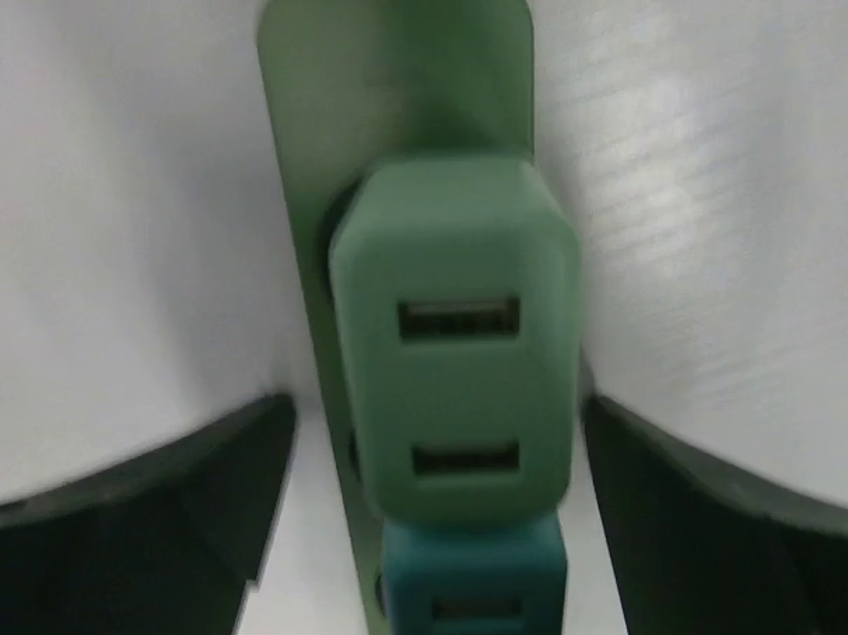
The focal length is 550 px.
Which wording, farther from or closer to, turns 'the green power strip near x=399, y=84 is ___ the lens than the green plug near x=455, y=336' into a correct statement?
farther from
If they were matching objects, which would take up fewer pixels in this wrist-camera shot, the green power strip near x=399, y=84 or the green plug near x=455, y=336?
the green power strip
